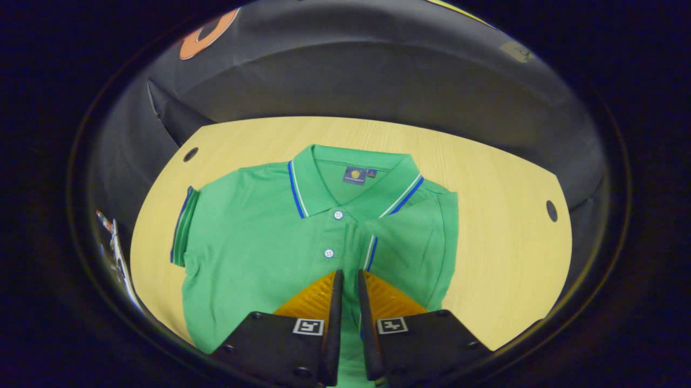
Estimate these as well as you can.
range to the spot at (471, 220):
178mm
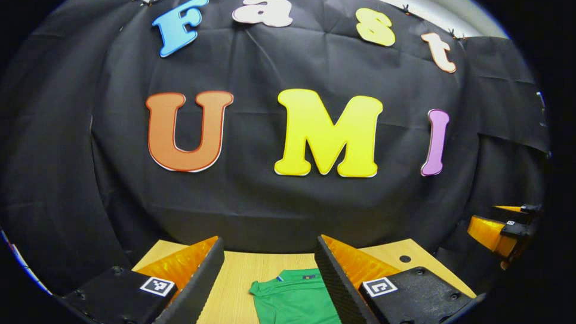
range to the spot at (136, 244):
491mm
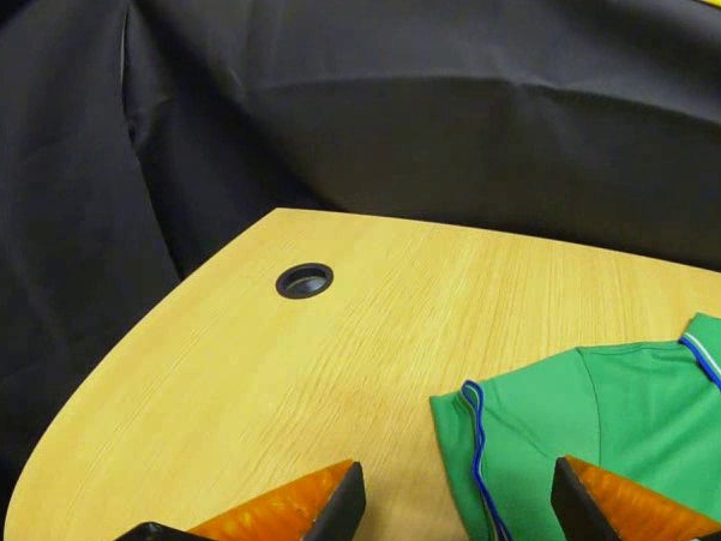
range to the spot at (173, 458):
189mm
